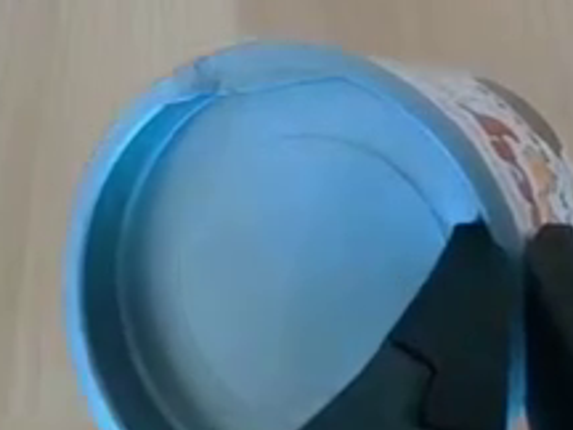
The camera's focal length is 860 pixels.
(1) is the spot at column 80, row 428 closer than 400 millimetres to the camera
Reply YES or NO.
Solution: YES
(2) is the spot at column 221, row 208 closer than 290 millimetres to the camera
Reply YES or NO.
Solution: YES
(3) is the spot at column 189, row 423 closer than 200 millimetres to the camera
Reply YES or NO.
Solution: YES
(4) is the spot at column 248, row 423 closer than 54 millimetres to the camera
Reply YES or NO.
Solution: NO
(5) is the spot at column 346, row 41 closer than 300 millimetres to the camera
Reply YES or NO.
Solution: YES
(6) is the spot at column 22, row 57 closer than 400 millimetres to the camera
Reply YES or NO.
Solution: YES
